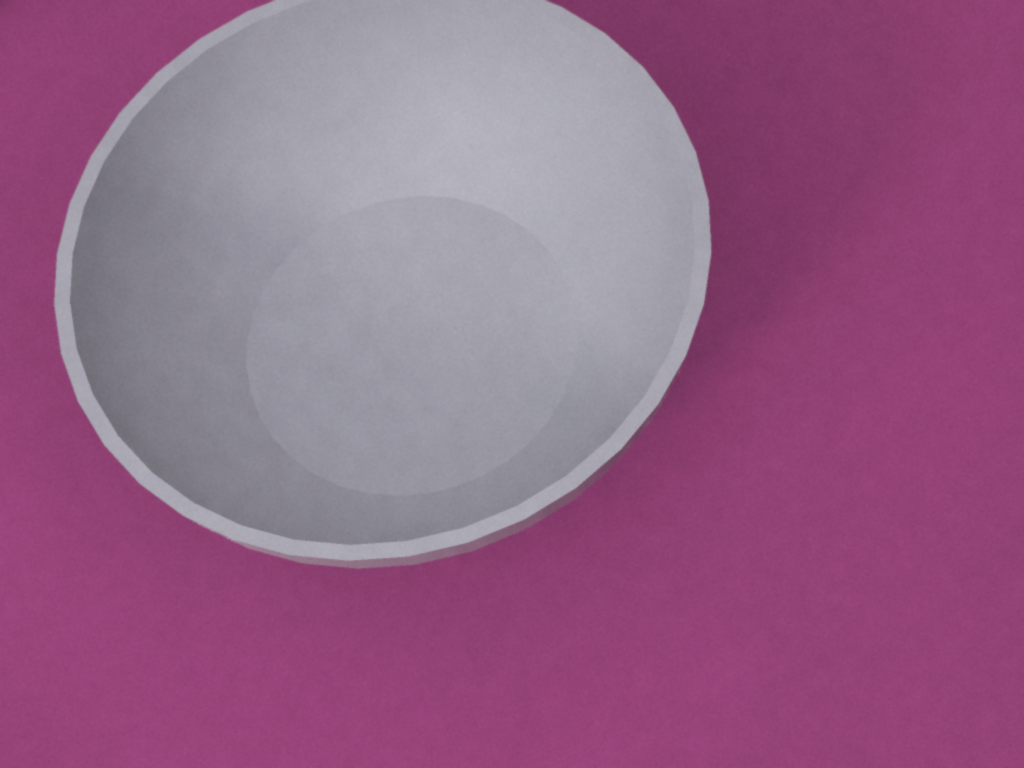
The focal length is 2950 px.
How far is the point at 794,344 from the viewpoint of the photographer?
1.890 ft

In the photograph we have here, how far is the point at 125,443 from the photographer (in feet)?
1.768

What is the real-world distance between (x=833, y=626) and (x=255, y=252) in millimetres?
139

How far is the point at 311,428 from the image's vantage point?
57.7 cm

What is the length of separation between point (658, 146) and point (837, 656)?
0.102 metres

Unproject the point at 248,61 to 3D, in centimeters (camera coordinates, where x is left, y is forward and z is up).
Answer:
(5.2, 58.1, 6.4)

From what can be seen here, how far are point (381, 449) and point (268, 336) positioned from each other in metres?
0.035

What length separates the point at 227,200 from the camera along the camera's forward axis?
590 millimetres

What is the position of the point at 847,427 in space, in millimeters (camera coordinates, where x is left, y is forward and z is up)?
(-65, 567, -8)

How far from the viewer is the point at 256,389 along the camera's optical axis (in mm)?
582

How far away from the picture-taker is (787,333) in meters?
0.577

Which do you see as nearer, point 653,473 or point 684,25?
point 653,473

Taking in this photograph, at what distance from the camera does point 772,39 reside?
0.607 m

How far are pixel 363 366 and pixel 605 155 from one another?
0.063 m

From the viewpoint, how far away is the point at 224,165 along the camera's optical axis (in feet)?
1.930

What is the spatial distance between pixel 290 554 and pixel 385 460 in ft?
0.171

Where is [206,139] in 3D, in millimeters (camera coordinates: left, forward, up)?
(61, 585, 49)

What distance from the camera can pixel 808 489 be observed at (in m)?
0.562

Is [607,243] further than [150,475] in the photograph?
Yes

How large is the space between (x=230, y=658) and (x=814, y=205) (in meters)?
0.147

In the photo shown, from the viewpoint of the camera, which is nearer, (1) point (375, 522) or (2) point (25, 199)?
(1) point (375, 522)
